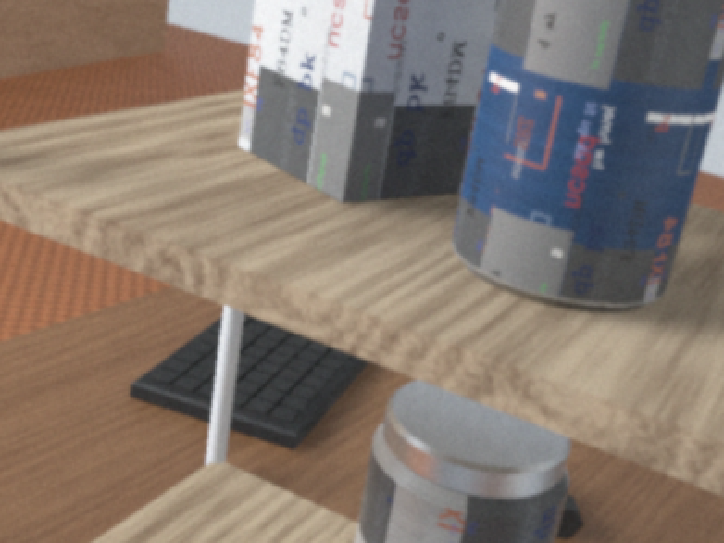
please estimate depth for the can at (595, 117)
A rough figure will do.
=> Close to 298 mm.
Is the spot at pixel (613, 341) nearer to the camera than the spot at pixel (267, 510), or the other way round?
=> The spot at pixel (613, 341) sits closer.
Does the camera see the spot at pixel (402, 429) at a greater distance than the spot at pixel (524, 247)? (yes/no)
=> yes
Work out how far the spot at pixel (430, 529) is from the camera's viewpoint. A rough figure will do.
=> Close to 418 mm.
